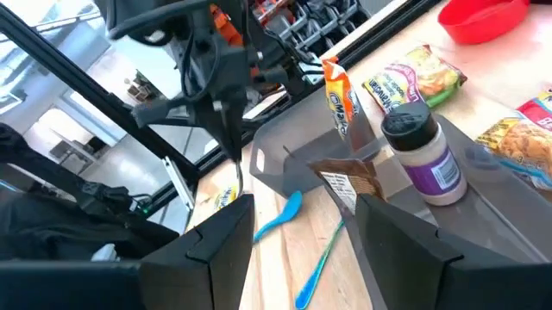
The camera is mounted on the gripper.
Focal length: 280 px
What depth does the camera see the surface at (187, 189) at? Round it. 0.70 meters
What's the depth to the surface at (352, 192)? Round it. 0.27 meters
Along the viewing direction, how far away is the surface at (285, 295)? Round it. 0.35 meters
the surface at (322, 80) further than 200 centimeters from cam no
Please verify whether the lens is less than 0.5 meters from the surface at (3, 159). no
